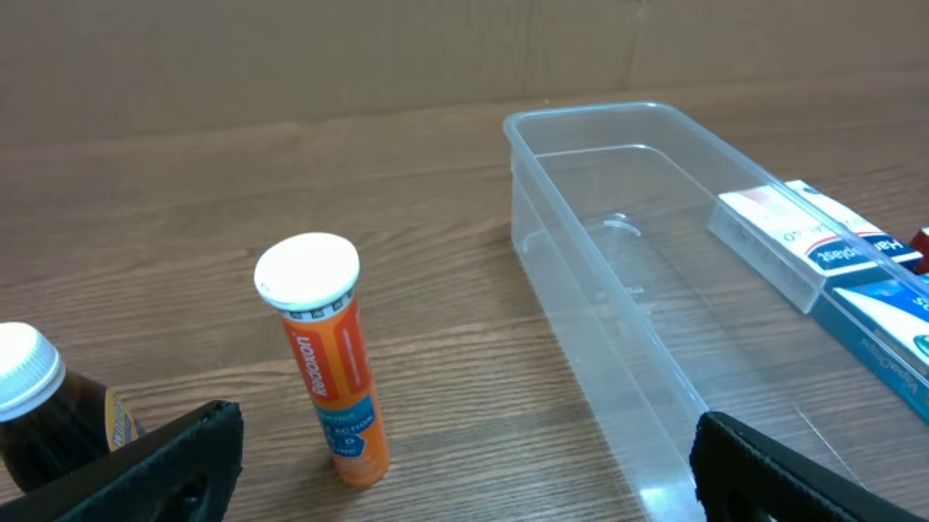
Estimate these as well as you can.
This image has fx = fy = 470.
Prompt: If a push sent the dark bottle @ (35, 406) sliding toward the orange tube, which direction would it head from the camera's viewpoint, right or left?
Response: right

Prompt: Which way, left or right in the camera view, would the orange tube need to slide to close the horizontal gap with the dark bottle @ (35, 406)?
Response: left

